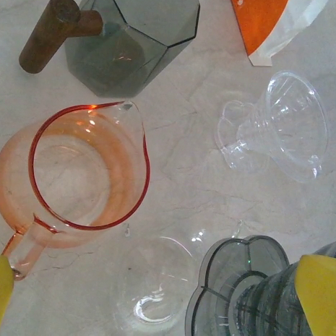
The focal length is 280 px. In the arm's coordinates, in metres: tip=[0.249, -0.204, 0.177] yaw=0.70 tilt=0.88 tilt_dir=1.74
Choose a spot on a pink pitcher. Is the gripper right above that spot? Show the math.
Pink pitcher: pixel (87, 170)
Where the gripper would land: (47, 255)
Gap right in the picture ≈ 0.028 m
Gap up in the picture ≈ 0.072 m
Picture right, in the arm's axes = (cos(yaw), sin(yaw)) = (cos(0.70), sin(0.70)) = (0.765, 0.644)
Picture up, in the arm's axes = (-sin(yaw), cos(yaw)) = (-0.644, 0.765)
Move = gap right × picture right + gap up × picture up = 0.028 × (0.765, 0.644) + 0.072 × (-0.644, 0.765) = (-0.025, 0.073) m
Target = tip + move = (0.249, -0.204) + (-0.025, 0.073) = (0.224, -0.131) m
Distance to move = √((-0.025)² + 0.073²) = 0.077 m
Lined up (within 0.02 m)? 0.077 ≥ 0.02, so no
